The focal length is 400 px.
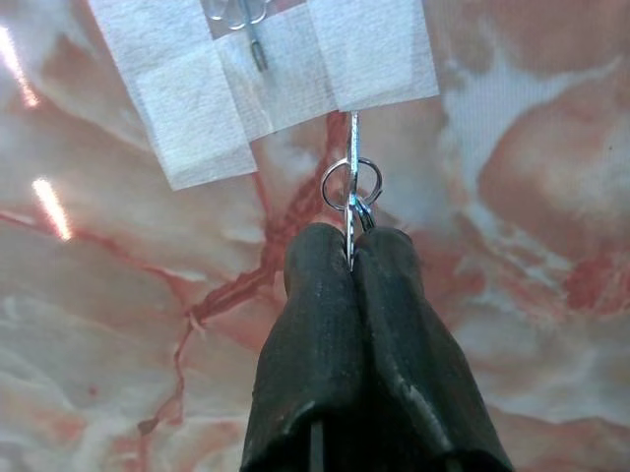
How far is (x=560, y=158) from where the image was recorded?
0.145m

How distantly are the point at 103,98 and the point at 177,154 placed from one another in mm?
30

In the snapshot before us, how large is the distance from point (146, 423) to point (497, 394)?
182 mm

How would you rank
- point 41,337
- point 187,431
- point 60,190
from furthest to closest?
1. point 187,431
2. point 41,337
3. point 60,190

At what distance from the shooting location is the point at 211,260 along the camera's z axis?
0.165 metres

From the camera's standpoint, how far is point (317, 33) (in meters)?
0.127

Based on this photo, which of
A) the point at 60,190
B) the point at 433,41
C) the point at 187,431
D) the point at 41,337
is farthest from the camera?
the point at 187,431

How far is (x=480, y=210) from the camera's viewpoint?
0.504 ft

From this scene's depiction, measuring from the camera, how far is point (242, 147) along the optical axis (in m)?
0.144

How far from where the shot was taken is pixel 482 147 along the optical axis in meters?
0.143

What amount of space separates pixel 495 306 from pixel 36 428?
24.2 cm

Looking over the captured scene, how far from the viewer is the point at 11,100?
137 mm

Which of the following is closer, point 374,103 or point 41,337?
point 374,103

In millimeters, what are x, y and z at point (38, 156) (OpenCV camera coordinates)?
(-103, -29, 145)

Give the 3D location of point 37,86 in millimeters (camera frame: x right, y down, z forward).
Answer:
(-96, -51, 134)

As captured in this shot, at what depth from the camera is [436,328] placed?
66mm

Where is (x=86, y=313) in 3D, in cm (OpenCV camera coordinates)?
(-10.4, 3.4, 17.7)

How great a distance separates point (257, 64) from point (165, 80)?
3.2 centimetres

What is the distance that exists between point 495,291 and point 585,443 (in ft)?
0.395

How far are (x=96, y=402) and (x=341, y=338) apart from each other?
0.195 m

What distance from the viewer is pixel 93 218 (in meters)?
0.156

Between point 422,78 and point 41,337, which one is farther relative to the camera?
point 41,337

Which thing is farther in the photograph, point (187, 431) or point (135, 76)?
point (187, 431)
